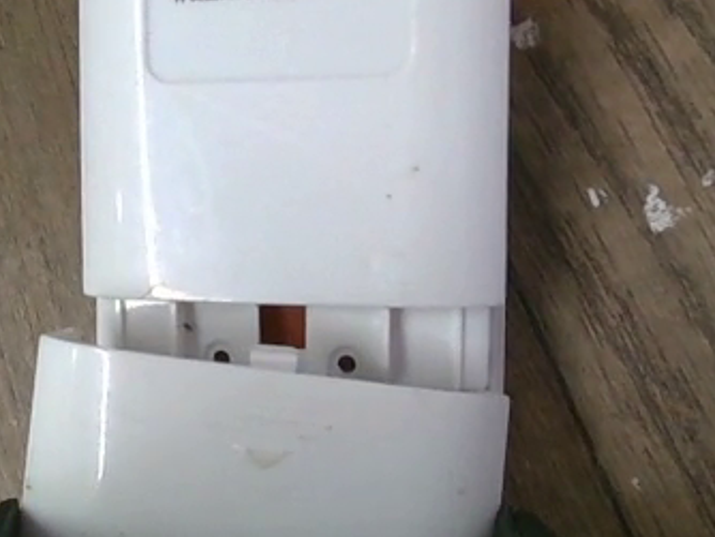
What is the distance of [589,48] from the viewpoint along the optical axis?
0.124 metres

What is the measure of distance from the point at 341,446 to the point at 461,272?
2.5 cm

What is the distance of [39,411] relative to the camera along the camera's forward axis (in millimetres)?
89

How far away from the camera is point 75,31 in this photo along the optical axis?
0.141 metres

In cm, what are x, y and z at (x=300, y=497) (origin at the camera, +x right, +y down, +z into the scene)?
(-0.6, 2.4, 8.6)

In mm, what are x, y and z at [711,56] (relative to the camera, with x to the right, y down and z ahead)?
(49, -30, 121)

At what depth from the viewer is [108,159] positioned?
101 mm

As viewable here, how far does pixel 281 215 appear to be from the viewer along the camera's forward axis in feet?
0.319

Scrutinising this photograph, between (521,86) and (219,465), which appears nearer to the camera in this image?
(219,465)

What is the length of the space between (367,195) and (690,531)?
0.195ft

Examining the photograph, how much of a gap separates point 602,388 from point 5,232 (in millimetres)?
96

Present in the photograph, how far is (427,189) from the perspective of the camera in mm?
97

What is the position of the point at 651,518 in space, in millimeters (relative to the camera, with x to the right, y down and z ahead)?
(37, 32, 110)

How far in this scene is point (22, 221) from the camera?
13.5 cm

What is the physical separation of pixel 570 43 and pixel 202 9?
0.056 metres

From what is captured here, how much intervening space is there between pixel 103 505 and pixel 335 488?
2.5 cm

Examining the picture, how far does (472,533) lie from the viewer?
0.293 ft

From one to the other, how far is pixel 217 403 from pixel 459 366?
0.029 metres

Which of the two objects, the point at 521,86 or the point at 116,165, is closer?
the point at 116,165

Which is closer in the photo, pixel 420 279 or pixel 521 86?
pixel 420 279

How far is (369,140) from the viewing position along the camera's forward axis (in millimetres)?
97
